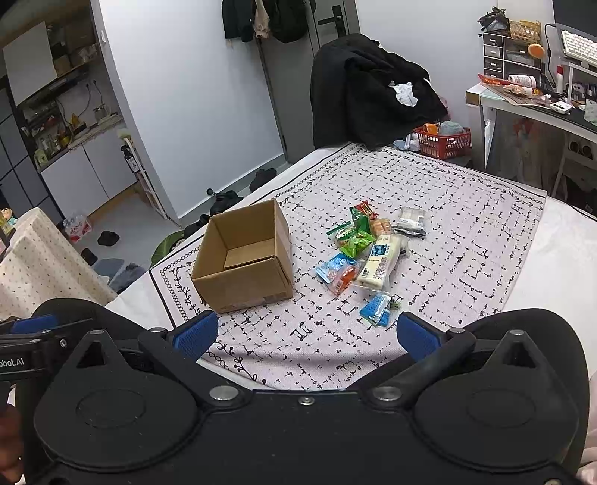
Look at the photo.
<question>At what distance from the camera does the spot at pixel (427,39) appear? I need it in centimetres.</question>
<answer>Roughly 80.2cm.</answer>
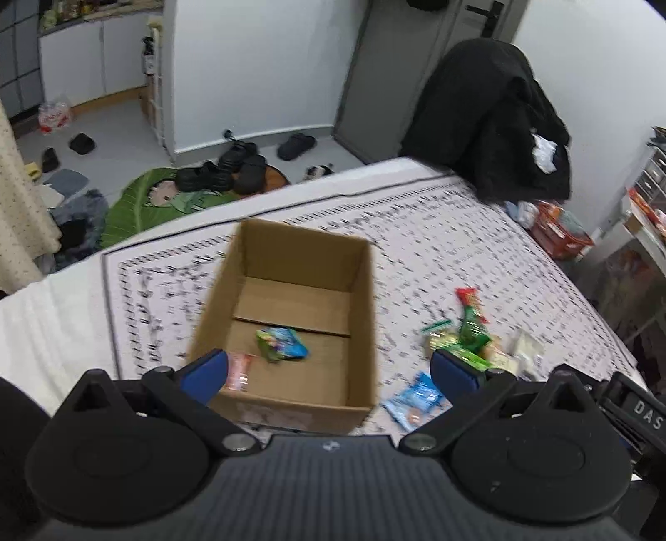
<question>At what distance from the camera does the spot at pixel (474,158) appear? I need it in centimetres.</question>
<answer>Roughly 57.8cm.</answer>
